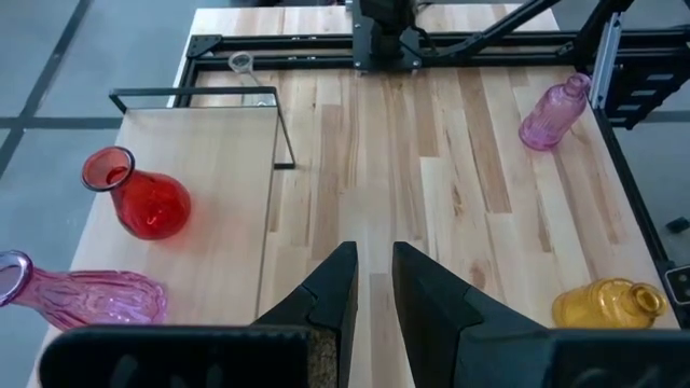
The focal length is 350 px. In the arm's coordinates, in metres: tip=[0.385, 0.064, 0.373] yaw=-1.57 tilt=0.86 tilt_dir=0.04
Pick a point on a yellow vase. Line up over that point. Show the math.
Yellow vase: pixel (617, 303)
Going straight down, the gripper lands at: (373, 359)
Gap right in the image ~ 0.263 m
Gap up in the image ~ 0.044 m
Image right, in the arm's axes = (cos(yaw), sin(yaw)) = (cos(-1.57), sin(-1.57)) = (0.001, -1.000)
Image up, in the arm's axes = (-sin(yaw), cos(yaw)) = (1.000, 0.001)
Move = gap right * image right + gap up * image up = 0.263 * (0.001, -1.000) + 0.044 * (1.000, 0.001) = (0.044, -0.263) m
Goal = tip + move = (0.385, 0.064) + (0.044, -0.263) = (0.429, -0.199) m
Distance to move = sqrt(0.044**2 + (-0.263)**2) = 0.267 m
Lined up to begin with (within 0.02 m)? 0.267 >= 0.02, so no
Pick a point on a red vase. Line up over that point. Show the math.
Red vase: pixel (152, 201)
Going straight down, the gripper lands at: (373, 359)
Gap right in the image ~ -0.206 m
Gap up in the image ~ 0.123 m
Image right, in the arm's axes = (cos(yaw), sin(yaw)) = (cos(-1.57), sin(-1.57)) = (0.001, -1.000)
Image up, in the arm's axes = (-sin(yaw), cos(yaw)) = (1.000, 0.001)
Move = gap right * image right + gap up * image up = -0.206 * (0.001, -1.000) + 0.123 * (1.000, 0.001) = (0.123, 0.206) m
Goal = tip + move = (0.385, 0.064) + (0.123, 0.206) = (0.508, 0.270) m
Distance to move = sqrt(0.123**2 + 0.206**2) = 0.240 m
Lined up to begin with (within 0.02 m)? 0.240 >= 0.02, so no
